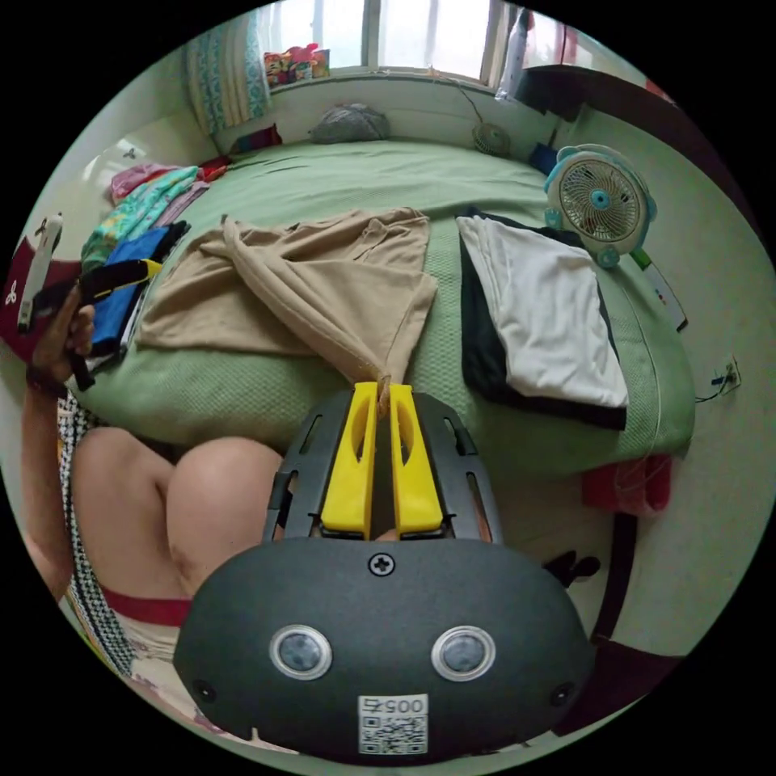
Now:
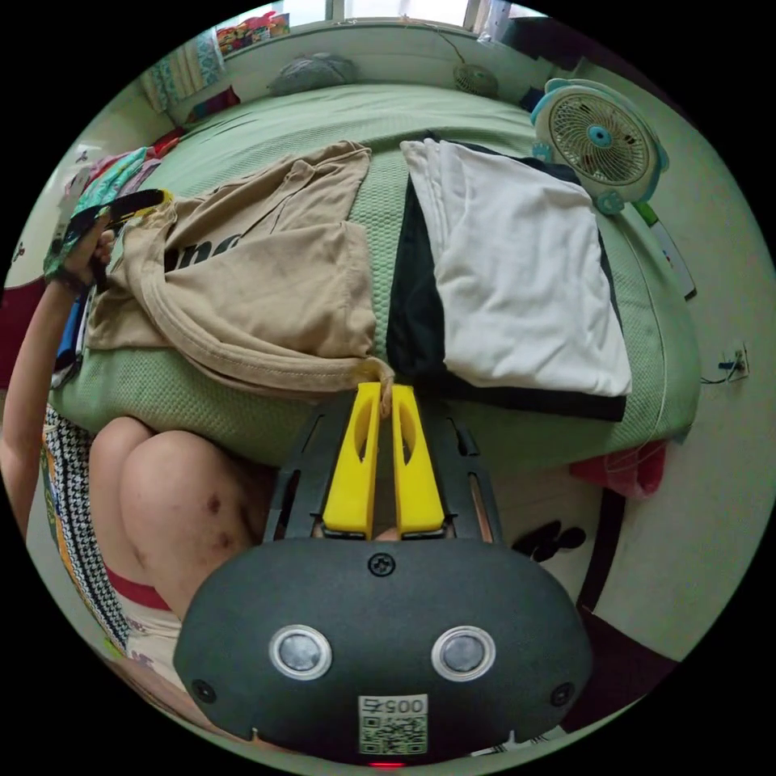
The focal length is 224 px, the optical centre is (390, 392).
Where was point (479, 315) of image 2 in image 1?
[524, 350]
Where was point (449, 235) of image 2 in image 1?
[501, 295]
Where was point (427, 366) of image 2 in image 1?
[497, 381]
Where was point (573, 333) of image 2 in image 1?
[582, 362]
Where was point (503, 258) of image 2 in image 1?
[534, 312]
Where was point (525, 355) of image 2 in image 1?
[555, 374]
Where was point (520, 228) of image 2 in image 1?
[544, 290]
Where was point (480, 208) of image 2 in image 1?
[516, 274]
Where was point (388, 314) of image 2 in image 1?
[461, 347]
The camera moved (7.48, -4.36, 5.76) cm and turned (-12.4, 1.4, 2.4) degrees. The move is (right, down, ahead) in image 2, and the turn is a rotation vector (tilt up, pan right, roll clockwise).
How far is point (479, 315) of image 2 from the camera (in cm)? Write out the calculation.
Match in image 1: (524, 350)
Lens distortion: too large to triangulate
Depth ≈ 14.5 cm
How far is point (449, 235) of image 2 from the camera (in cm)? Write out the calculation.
Match in image 1: (501, 295)
Lens distortion: too large to triangulate
Depth ≈ 15.3 cm
